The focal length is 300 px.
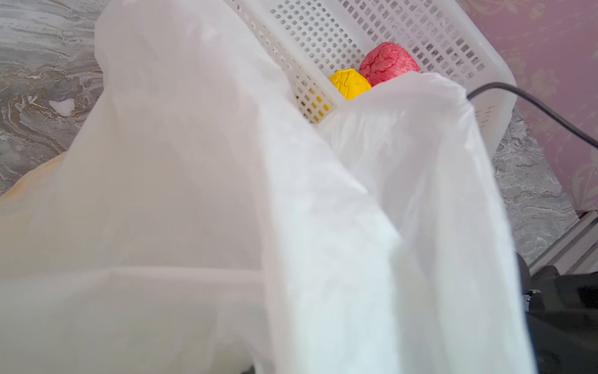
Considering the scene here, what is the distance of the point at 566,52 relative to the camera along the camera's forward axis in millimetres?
646

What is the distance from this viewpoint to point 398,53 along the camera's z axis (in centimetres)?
41.5

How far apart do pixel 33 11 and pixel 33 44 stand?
0.037m

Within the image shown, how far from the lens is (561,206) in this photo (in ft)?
2.049

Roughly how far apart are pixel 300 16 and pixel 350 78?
0.150 metres

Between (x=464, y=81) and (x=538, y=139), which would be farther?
(x=538, y=139)

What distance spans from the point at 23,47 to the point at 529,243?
0.723 meters

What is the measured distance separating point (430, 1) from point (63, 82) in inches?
17.26

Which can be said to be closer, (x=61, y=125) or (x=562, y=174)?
(x=61, y=125)

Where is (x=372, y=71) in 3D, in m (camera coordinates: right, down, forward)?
(0.090, -0.137, 0.424)

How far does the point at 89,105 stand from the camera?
0.931 feet

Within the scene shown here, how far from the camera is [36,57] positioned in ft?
0.903

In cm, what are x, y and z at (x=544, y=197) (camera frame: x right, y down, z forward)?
(42.8, 2.2, 60.7)

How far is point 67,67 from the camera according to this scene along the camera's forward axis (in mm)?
286

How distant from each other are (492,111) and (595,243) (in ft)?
1.341

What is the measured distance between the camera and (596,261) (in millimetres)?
616

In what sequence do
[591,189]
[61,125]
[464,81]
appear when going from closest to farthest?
[61,125]
[464,81]
[591,189]

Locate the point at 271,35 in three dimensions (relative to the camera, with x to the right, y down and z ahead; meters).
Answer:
(-0.028, -0.129, 0.290)

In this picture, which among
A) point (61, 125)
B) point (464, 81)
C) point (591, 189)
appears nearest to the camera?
point (61, 125)

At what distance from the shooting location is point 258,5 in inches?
11.35

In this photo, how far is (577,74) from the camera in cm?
64.1
